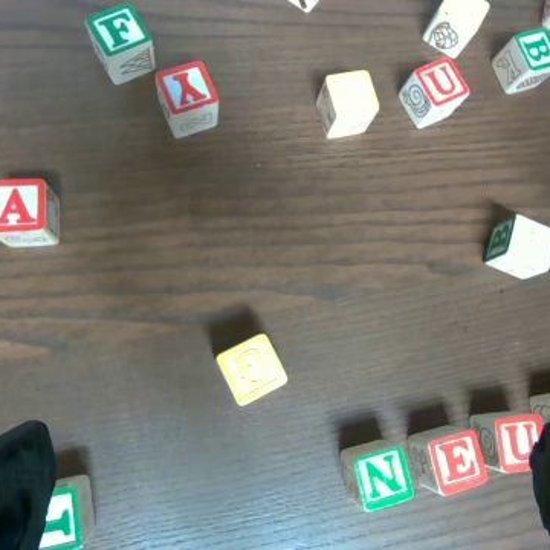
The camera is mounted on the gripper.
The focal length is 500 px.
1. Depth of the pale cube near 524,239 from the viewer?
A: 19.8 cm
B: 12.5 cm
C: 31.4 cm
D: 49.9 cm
C
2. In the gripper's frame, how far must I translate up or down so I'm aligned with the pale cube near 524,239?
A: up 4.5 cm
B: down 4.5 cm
B
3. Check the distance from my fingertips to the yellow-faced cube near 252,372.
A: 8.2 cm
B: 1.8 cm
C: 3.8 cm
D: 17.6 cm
D
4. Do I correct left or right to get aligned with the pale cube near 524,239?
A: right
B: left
A
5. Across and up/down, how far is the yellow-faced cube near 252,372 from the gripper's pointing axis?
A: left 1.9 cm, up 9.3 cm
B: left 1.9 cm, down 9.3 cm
B
